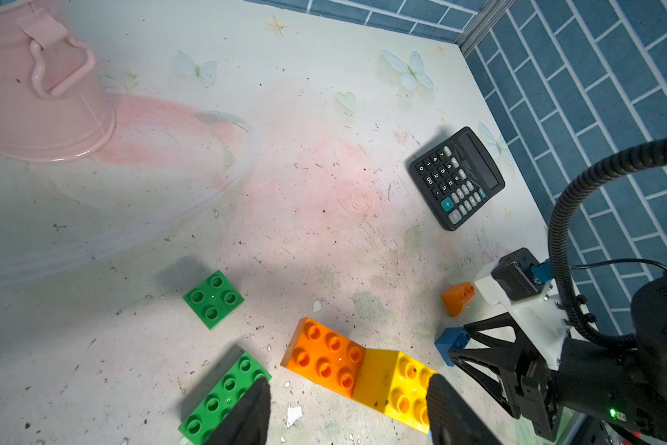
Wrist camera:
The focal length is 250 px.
- The green oblong brick seen at (219, 396) within 3.1 inches of the fingers' ends? Write 1 for yes and 0 for no.
- 0
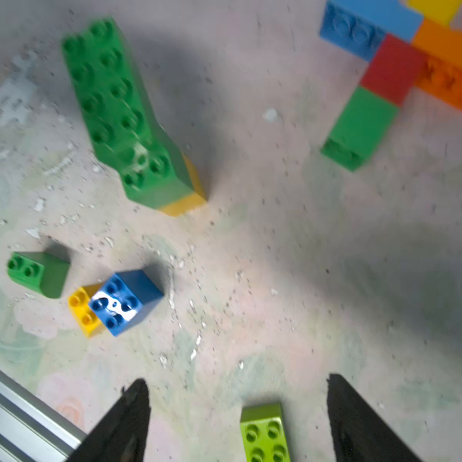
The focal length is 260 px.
- The lime brick seen at (264, 434) within 3 inches of the fingers' ends? Write 1 for yes and 0 for no.
- 0
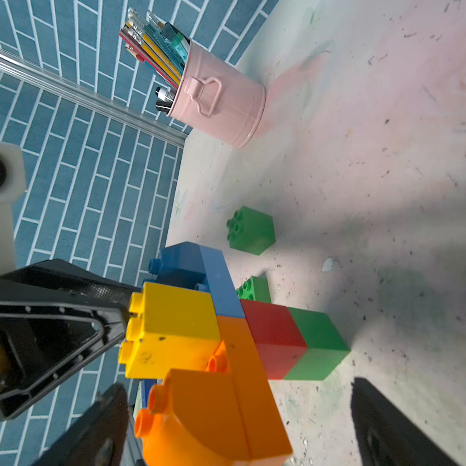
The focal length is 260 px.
- The green brick seen at (315, 342) within 6 inches of the fingers' ends? Write 1 for yes and 0 for no.
- 1
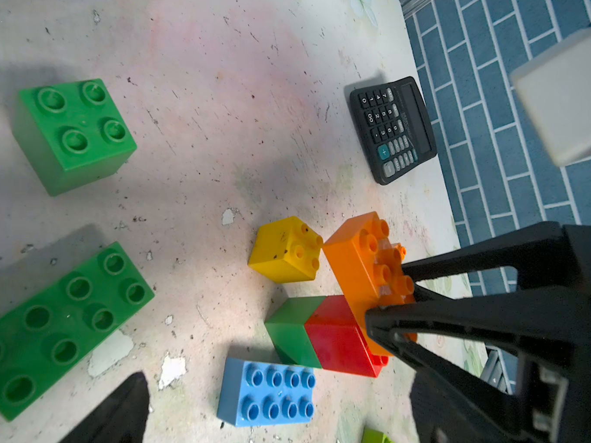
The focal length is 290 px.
- The red brick seen at (342, 335) within 7 inches of the fingers' ends? Write 1 for yes and 0 for no.
- 1
